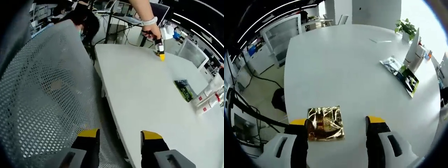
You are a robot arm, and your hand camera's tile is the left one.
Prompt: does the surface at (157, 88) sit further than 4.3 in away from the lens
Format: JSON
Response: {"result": true}

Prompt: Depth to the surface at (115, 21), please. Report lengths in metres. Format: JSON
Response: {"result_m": 1.274}

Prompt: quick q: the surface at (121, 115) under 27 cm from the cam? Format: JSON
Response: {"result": true}

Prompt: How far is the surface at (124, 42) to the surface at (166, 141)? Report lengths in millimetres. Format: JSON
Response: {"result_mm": 1949}

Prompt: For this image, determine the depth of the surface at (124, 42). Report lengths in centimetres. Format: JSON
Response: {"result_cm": 175.0}

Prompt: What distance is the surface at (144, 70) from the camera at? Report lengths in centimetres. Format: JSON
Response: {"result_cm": 29.9}

